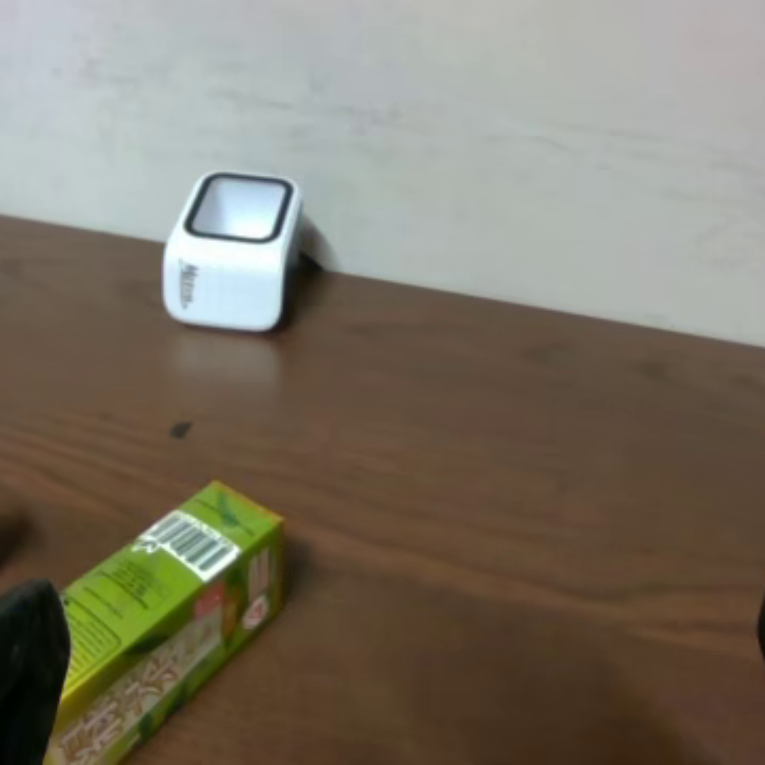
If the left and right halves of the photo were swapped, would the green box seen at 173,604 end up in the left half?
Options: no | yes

no

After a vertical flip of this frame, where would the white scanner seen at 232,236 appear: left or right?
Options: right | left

left

